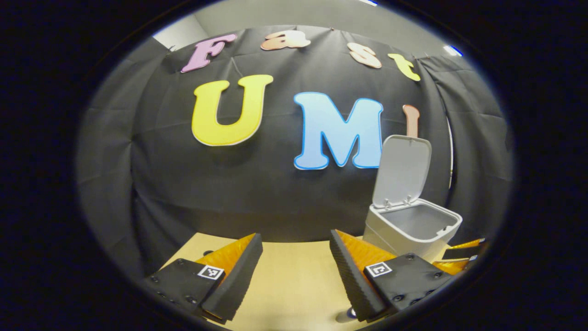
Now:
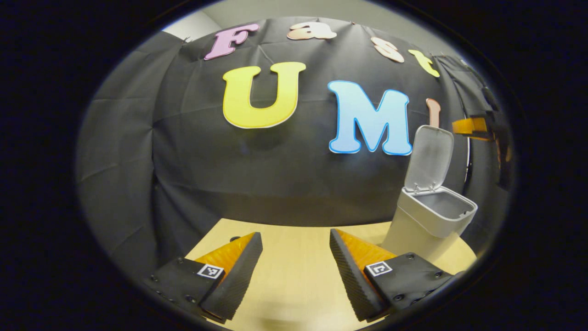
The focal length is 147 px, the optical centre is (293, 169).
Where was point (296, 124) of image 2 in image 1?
[264, 140]
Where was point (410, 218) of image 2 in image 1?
[379, 238]
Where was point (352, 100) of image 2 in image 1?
[319, 112]
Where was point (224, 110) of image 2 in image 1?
[193, 127]
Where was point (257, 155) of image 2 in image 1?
[224, 171]
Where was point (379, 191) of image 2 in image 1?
[351, 205]
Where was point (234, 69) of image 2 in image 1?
[205, 83]
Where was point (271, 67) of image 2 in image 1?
[239, 81]
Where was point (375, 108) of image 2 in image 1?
[345, 120]
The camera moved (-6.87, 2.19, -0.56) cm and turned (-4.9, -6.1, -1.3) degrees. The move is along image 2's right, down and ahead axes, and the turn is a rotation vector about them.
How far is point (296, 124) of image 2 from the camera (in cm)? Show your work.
In image 1: (264, 140)
Lens distortion: too large to triangulate
Depth ≈ 50.6 cm
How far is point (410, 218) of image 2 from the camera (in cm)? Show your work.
In image 1: (379, 238)
Lens distortion: too large to triangulate
Depth ≈ 25.1 cm
